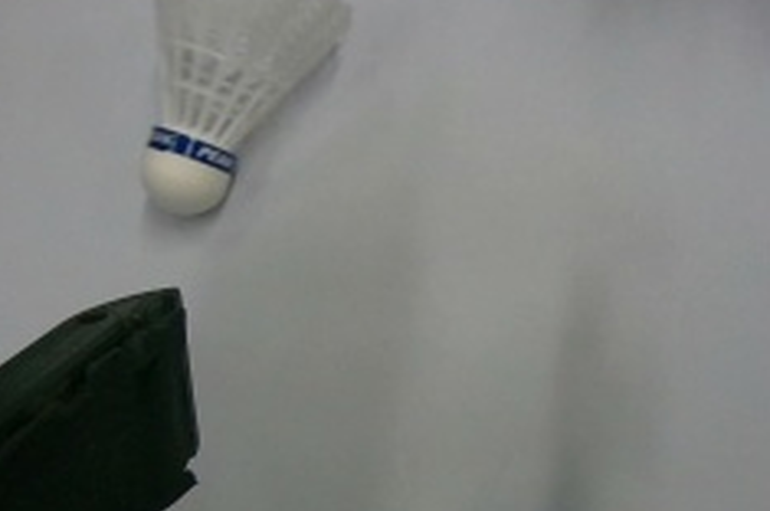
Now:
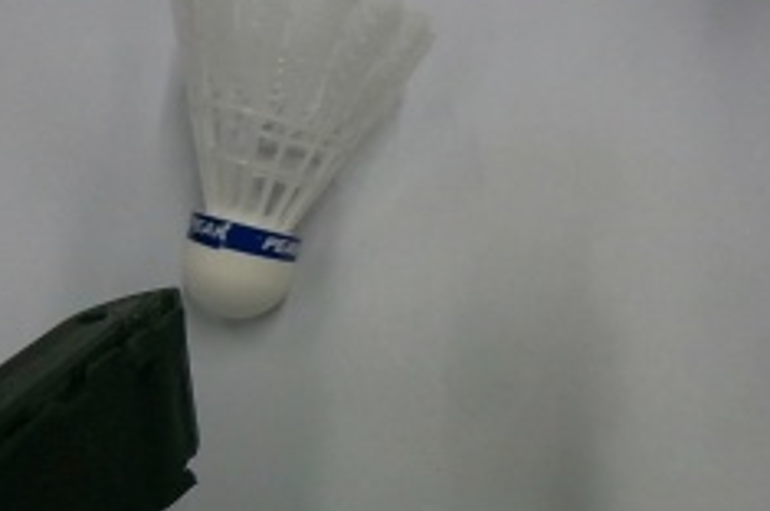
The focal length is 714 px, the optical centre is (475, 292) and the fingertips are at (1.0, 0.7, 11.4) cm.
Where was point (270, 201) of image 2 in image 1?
[209, 120]
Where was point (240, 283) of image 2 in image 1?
[188, 185]
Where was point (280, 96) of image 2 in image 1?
[215, 37]
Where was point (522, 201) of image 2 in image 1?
[425, 145]
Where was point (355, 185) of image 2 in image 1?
[292, 125]
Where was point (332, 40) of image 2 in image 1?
out of view
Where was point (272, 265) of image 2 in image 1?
[214, 173]
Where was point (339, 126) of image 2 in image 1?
[264, 65]
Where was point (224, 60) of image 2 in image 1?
[177, 8]
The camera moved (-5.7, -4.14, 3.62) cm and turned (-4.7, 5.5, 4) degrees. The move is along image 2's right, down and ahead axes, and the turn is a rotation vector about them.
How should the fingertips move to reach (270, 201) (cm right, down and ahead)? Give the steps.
In image 1: (209, 120)
Lens distortion: small
Without the rotation = (209, 120) rotated by (4.7, -5.5, -4) degrees = (106, 71)
Parallax in x = 106 - 270 = -164 px
Pixels from centre = 106 - 475 = -369 px
Depth = (focal length * move right - pixels from centre * move ahead) / parallax = (714 * (-5.7) - (-369) * 3.62) / (-164) = (-4069.8 - (-1335.78)) / (-164) = -2734.02 / (-164) = 16.7 cm
Right of the camera = (x - centre x) * depth / focal length = (270 - 475) * 16.7 / 714 = -4.8 cm
Down from the camera = (y - centre y) * depth / focal length = (201 - 292) * 16.7 / 714 = -2.1 cm
From the fingertips = (right, down, depth) - fingertips = (-4.8, -2.1, 16.7) - (1.0, 0.7, 11.4) = (-5.8, -2.8, 5.3) cm
Is that point where the fingertips would close? no
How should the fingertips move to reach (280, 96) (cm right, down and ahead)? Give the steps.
In image 1: (215, 37)
Lens distortion: small
Without the rotation = (215, 37) rotated by (4.7, -5.5, -4) degrees = (103, -21)
Parallax in x = 103 - 280 = -177 px
Pixels from centre = 103 - 475 = -372 px
Depth = (focal length * move right - pixels from centre * move ahead) / parallax = (714 * (-5.7) - (-372) * 3.62) / (-177) = (-4069.8 - (-1346.64)) / (-177) = -2723.16 / (-177) = 15.4 cm
Right of the camera = (x - centre x) * depth / focal length = (280 - 475) * 15.4 / 714 = -4.2 cm
Down from the camera = (y - centre y) * depth / focal length = (96 - 292) * 15.4 / 714 = -4.2 cm
From the fingertips = (right, down, depth) - fingertips = (-4.2, -4.2, 15.4) - (1.0, 0.7, 11.4) = (-5.2, -4.9, 4.0) cm
Is that point where the fingertips would close? no
